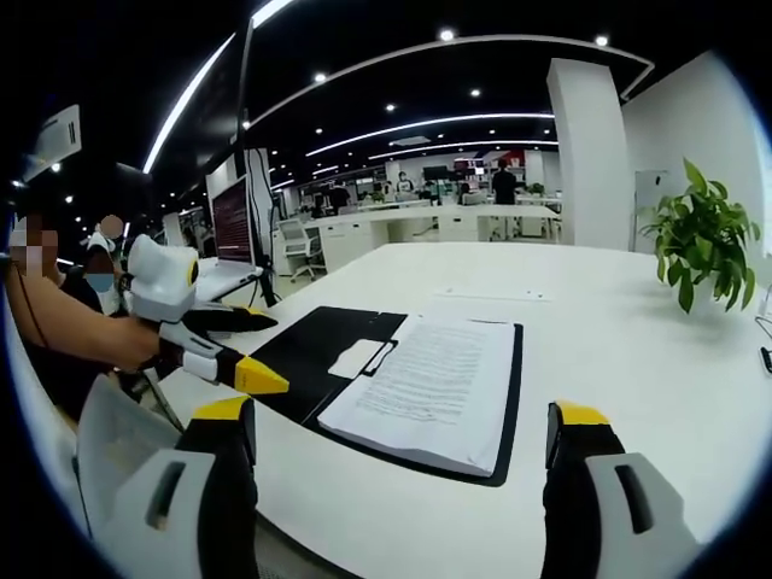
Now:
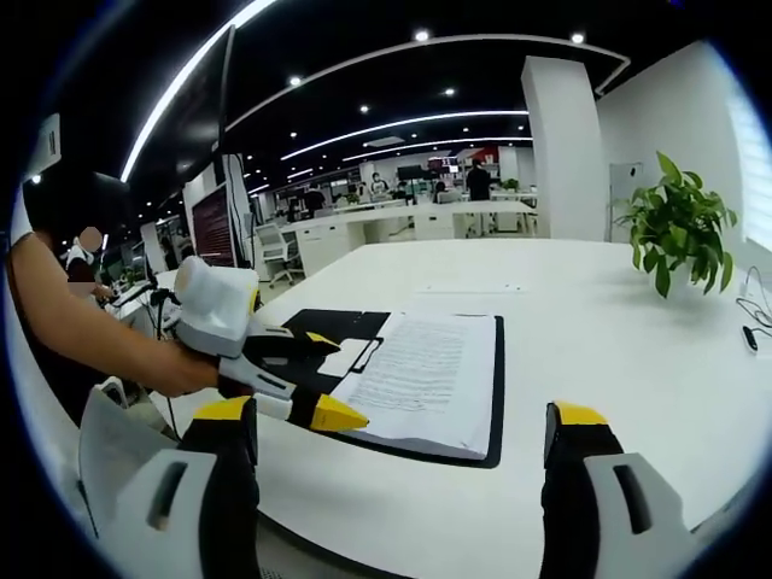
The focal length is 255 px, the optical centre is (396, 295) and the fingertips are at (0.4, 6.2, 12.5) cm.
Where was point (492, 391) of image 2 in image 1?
[506, 404]
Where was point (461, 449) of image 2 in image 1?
[467, 465]
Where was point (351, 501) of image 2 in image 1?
[349, 509]
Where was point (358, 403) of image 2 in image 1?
[366, 408]
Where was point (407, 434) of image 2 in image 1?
[413, 445]
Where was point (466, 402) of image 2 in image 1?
[478, 414]
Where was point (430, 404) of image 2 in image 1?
[440, 414]
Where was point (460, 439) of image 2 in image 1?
[467, 454]
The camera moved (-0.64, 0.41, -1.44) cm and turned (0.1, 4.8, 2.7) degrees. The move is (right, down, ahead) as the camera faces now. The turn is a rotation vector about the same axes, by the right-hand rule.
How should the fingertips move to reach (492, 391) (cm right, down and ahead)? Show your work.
In image 1: (506, 404)
Lens distortion: too large to triangulate
Estimated depth: about 29.1 cm
Right of the camera: about 12.2 cm
Down from the camera: about 12.1 cm
From the fingertips = (right, down, depth) - fingertips = (12.2, 12.1, 29.1) - (0.4, 6.2, 12.5) = (11.8, 5.9, 16.6) cm
Would closing now pinch that exact spot? no
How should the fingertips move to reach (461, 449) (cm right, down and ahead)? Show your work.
In image 1: (467, 465)
Lens distortion: too large to triangulate
Estimated depth: about 22.1 cm
Right of the camera: about 6.7 cm
Down from the camera: about 15.8 cm
From the fingertips = (right, down, depth) - fingertips = (6.7, 15.8, 22.1) - (0.4, 6.2, 12.5) = (6.3, 9.6, 9.6) cm
Would closing now pinch that exact spot? no
